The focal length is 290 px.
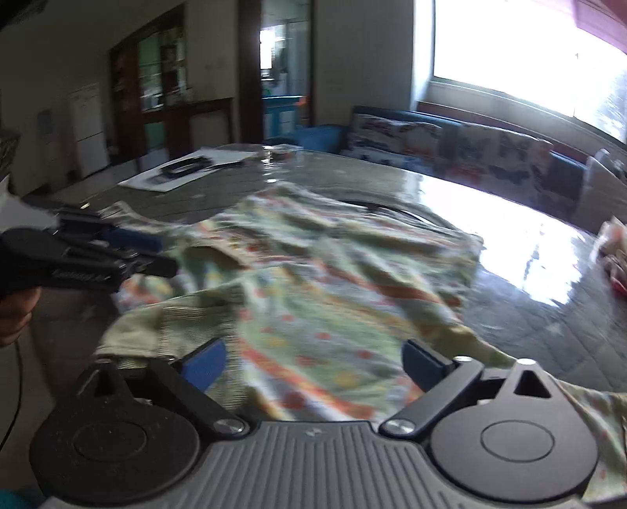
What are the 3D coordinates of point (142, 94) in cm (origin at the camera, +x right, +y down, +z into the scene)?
(-237.0, -243.9, 299.0)

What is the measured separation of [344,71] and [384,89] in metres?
0.338

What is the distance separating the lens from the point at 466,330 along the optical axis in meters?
0.197

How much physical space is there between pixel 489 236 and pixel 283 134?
1.415 metres

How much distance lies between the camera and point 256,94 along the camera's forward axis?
247.7 centimetres

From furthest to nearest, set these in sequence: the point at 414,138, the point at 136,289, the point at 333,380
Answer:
the point at 414,138 > the point at 136,289 > the point at 333,380

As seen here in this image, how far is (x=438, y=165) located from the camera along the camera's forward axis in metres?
1.634

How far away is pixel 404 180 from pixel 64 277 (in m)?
0.547

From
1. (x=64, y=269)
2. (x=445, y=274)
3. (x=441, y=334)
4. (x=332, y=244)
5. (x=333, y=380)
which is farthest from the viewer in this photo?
(x=332, y=244)

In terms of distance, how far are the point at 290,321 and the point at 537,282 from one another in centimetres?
29.4

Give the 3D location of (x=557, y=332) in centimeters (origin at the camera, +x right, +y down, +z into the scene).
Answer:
(24.5, 6.2, 21.1)

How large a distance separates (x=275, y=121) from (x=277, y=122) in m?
0.044

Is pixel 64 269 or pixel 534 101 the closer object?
pixel 64 269

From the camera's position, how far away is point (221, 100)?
2381mm

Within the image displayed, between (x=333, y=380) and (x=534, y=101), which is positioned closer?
(x=333, y=380)

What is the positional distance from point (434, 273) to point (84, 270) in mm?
299

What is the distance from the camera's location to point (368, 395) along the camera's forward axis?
16.8 centimetres

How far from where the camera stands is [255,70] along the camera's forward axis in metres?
2.309

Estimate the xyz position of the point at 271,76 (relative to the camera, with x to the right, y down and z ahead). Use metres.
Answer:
(-0.569, -2.662, 3.357)

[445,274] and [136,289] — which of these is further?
[445,274]

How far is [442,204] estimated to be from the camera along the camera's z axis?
44.3 centimetres

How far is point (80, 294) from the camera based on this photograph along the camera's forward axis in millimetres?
246

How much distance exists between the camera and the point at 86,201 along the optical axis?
474mm
